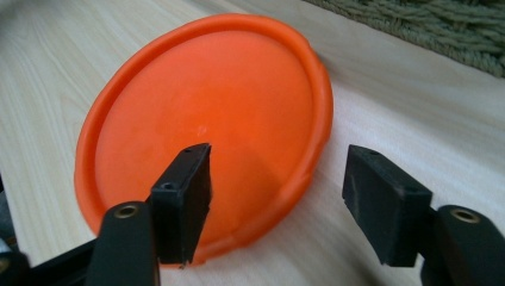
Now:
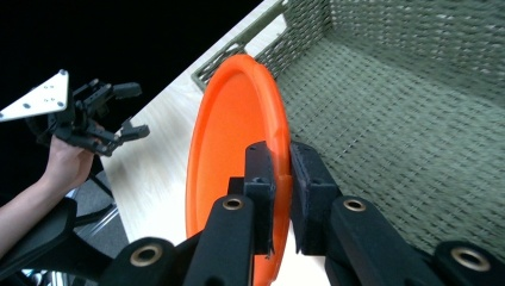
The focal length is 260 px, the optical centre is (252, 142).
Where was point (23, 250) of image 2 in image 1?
out of view
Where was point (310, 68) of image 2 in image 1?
out of view
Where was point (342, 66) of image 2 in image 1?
out of view
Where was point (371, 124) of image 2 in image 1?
out of view
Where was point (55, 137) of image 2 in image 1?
out of view
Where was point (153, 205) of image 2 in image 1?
[28, 52]
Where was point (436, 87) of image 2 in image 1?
out of view
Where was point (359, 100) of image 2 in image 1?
out of view
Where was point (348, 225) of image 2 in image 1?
on the gripper
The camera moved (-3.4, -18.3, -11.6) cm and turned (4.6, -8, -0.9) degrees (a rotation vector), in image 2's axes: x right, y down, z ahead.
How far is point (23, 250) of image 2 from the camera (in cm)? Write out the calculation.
Same point in image 1: out of view, so can't triangulate
Estimated depth ≈ 43.1 cm
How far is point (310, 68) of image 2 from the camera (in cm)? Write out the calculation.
Same point in image 1: out of view, so can't triangulate
Estimated depth ≈ 43.7 cm
